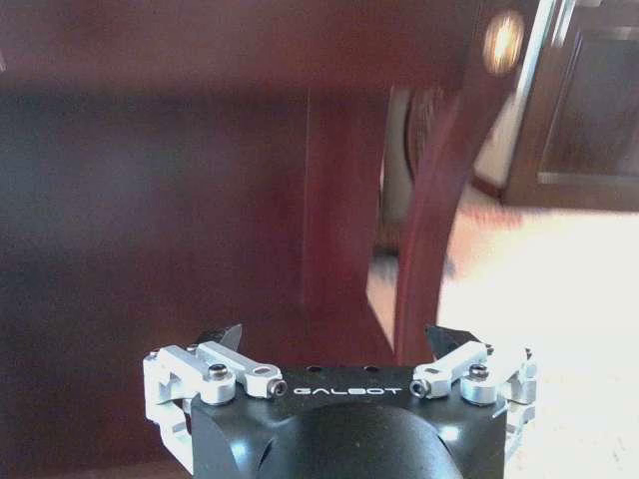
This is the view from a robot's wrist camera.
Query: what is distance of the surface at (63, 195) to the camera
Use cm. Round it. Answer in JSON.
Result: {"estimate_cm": 66}
